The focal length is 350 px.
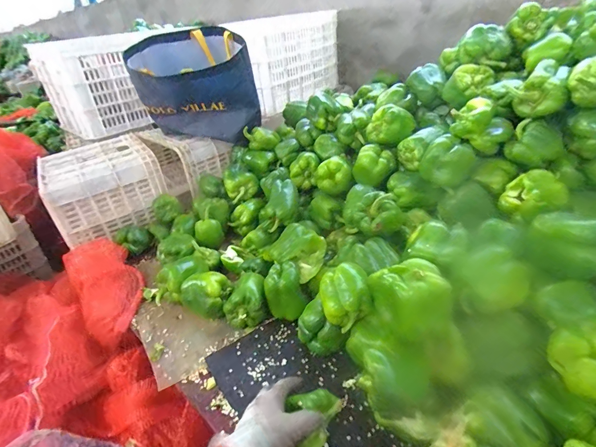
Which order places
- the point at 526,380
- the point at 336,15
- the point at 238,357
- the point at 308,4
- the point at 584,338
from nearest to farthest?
the point at 584,338
the point at 526,380
the point at 238,357
the point at 336,15
the point at 308,4

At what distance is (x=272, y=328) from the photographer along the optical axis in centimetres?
67.7

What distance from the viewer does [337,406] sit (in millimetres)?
463

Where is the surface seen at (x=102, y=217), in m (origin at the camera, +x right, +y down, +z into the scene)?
(-0.551, -0.016, 0.976)

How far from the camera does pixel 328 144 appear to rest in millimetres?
931

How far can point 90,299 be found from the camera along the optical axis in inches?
32.42

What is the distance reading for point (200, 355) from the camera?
2.094 ft

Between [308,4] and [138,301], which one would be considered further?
[308,4]

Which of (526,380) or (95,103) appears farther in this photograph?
(95,103)

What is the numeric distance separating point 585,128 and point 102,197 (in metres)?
1.108

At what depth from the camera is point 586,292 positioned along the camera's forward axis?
0.462m

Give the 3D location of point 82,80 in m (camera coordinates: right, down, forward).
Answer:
(-0.711, -0.471, 1.141)

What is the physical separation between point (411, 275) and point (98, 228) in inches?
34.26

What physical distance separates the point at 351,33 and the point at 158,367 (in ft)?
4.531

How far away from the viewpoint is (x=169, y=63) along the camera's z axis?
109.2cm

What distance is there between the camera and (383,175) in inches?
30.18

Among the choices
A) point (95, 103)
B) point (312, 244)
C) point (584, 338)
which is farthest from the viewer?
point (95, 103)

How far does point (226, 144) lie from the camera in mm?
1074

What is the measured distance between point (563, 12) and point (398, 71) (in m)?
0.596

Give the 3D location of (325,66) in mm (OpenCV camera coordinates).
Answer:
(112, -632, 1394)

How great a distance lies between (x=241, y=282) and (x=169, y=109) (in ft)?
1.988

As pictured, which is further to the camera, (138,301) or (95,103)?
(95,103)

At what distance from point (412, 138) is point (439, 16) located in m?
0.696
